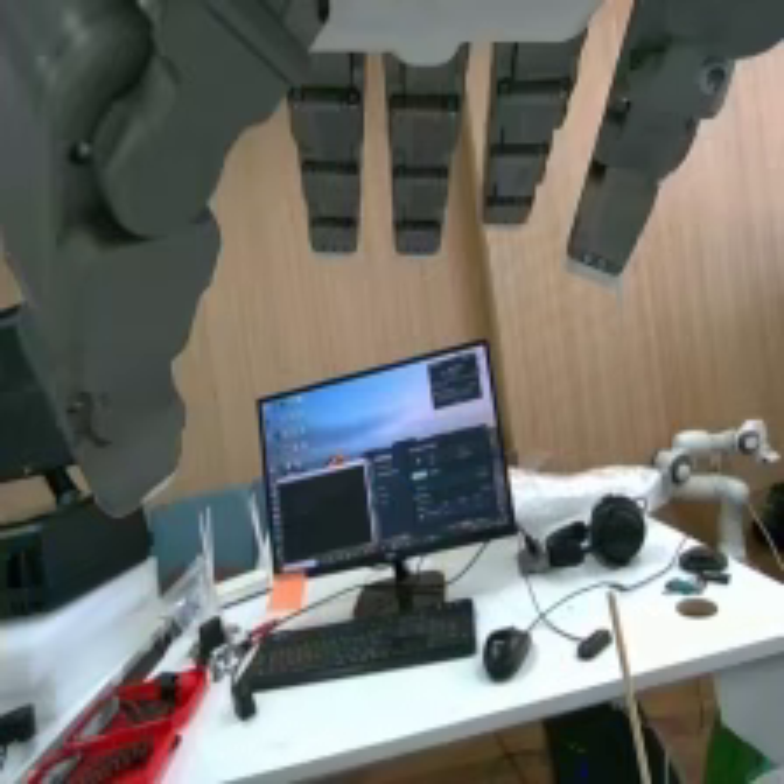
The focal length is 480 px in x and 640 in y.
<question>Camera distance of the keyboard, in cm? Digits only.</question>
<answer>86</answer>
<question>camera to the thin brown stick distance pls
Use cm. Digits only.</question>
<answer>32</answer>
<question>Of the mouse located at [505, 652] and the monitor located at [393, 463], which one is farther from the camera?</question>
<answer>monitor</answer>
